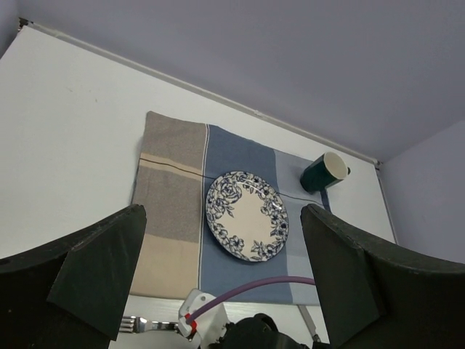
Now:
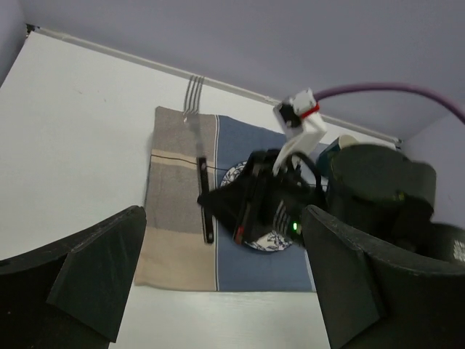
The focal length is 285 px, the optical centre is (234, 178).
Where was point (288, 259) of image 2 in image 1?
[270, 270]
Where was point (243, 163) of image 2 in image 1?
[231, 173]
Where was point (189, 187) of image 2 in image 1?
[176, 194]
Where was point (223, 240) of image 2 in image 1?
[207, 248]
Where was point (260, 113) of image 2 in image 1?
[248, 125]
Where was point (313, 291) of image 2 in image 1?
[293, 303]
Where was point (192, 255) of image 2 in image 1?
[176, 262]
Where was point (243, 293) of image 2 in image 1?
[224, 302]
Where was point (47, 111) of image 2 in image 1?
[35, 107]
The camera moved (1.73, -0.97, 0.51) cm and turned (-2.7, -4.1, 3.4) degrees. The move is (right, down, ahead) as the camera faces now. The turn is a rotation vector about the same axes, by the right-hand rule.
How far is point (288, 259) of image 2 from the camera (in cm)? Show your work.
Same point in image 1: (270, 270)
Lens distortion: small
With the camera's turn undone = (270, 270) rotated by (2.7, 4.1, -3.4) degrees = (295, 254)
Disparity in x = 295 - 288 = 7 px, too small to triangulate
Depth by eye: about 61.1 cm
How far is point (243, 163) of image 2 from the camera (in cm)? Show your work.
Same point in image 1: (231, 173)
Lens distortion: small
With the camera's turn undone = (231, 173) rotated by (2.7, 4.1, -3.4) degrees = (251, 159)
Disparity in x = 251 - 243 = 8 px, too small to triangulate
Depth by eye: about 66.0 cm
